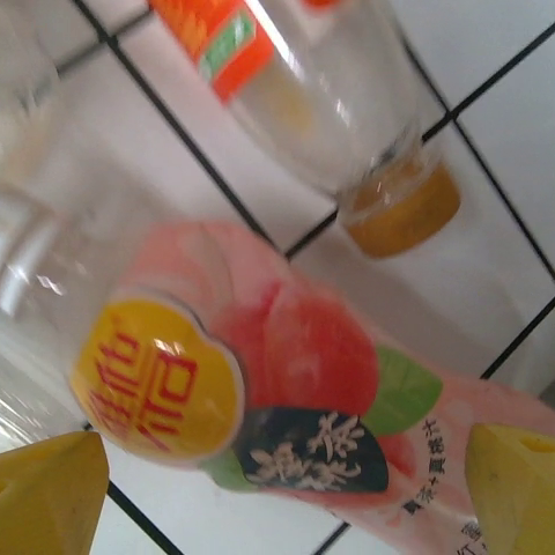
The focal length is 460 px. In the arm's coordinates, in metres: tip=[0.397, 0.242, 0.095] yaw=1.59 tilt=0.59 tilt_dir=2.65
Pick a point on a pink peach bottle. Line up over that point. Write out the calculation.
Pink peach bottle: at (297, 370)
Going straight down, the gripper lands at: (263, 431)
Gap right in the image ≈ 0.008 m
Gap up in the image ≈ 0.015 m
Image right, in the arm's axes = (cos(yaw), sin(yaw)) = (cos(1.59), sin(1.59)) = (-0.019, 1.000)
Image up, in the arm's axes = (-sin(yaw), cos(yaw)) = (-1.000, -0.019)
Move = gap right * image right + gap up * image up = 0.008 * (-0.019, 1.000) + 0.015 * (-1.000, -0.019) = (-0.015, 0.008) m
Goal = tip + move = (0.397, 0.242) + (-0.015, 0.008) = (0.382, 0.250) m
Distance to move = sqrt((-0.015)^2 + 0.008^2) = 0.017 m
Lined up already (within 0.02 m)? 0.017 < 0.02, so yes
